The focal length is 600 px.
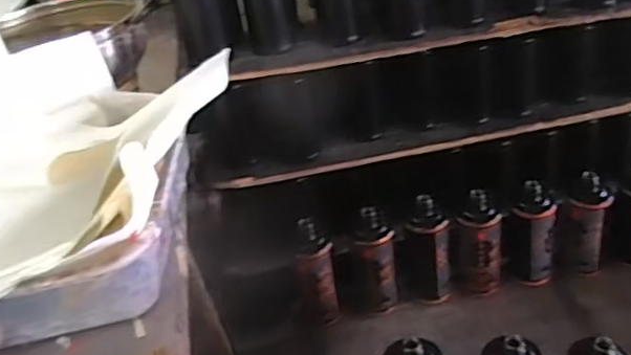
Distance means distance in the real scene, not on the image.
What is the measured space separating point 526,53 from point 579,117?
19.4cm

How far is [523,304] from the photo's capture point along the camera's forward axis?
1.021 m

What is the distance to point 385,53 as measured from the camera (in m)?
1.010

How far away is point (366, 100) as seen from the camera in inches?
44.05

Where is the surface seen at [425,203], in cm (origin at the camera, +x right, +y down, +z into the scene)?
(18.7, 4.2, 98.7)

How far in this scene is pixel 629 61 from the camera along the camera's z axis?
1.119 metres

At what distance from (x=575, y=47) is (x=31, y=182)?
0.943 meters

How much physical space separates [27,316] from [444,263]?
61.1cm

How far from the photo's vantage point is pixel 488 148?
1.169m

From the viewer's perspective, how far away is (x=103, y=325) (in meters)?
0.689

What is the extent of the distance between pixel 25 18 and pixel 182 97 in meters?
0.460

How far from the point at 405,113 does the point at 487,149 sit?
0.188 m

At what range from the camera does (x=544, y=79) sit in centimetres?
113.0

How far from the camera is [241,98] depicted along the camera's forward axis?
107.1cm

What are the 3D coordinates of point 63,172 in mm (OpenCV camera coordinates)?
(-267, -8, 694)

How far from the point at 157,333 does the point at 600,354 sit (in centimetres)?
50.7

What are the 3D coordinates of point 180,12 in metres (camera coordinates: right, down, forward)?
(-0.206, -0.266, 0.978)

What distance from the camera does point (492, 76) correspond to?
3.610ft
